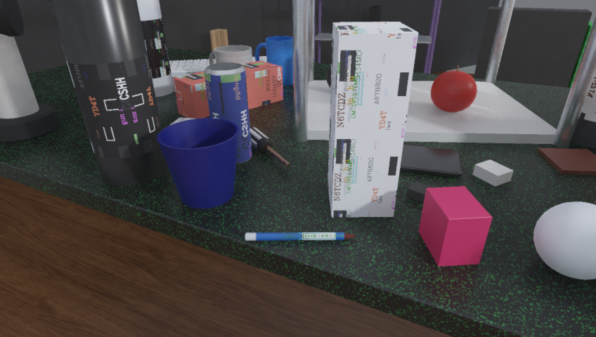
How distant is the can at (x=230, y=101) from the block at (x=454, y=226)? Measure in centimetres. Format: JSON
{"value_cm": 30.4}

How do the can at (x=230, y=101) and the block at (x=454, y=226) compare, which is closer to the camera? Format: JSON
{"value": "block"}

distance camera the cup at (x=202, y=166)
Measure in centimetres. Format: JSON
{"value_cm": 40.0}

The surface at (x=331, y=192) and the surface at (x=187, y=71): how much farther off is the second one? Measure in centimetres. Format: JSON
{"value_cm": 53.7}

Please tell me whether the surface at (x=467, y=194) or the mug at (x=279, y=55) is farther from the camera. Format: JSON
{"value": "mug at (x=279, y=55)"}

